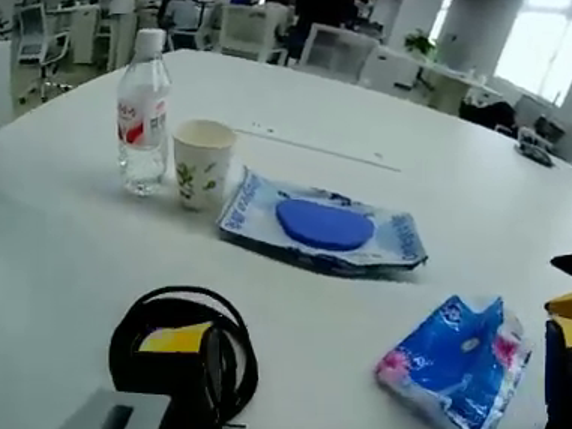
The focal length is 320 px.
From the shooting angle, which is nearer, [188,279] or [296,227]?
[188,279]

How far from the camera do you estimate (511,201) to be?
50.3cm

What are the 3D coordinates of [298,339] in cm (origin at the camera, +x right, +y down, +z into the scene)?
(0.5, 9.8, 23.7)

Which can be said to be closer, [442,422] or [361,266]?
[442,422]

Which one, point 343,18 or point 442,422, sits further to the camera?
point 343,18

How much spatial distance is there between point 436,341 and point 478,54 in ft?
17.42

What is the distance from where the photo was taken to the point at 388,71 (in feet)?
9.18

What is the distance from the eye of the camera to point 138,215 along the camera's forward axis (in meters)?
0.32

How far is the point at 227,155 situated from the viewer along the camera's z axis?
30.9 centimetres

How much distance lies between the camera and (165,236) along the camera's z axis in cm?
30.4

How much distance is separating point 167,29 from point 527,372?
11.338ft

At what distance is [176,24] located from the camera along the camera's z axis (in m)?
2.65

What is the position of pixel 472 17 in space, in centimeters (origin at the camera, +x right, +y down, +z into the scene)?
(308.9, -356.6, 412.2)

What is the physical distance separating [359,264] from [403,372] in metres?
0.11

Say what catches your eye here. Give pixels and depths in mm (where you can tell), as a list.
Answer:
- bottle (140,114): 287 mm
- black cable (251,366)
- blue-disc packet (322,231): 329 mm

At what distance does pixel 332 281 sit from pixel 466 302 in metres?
0.14

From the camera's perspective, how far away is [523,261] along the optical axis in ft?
1.16

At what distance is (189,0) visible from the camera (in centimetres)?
262.4
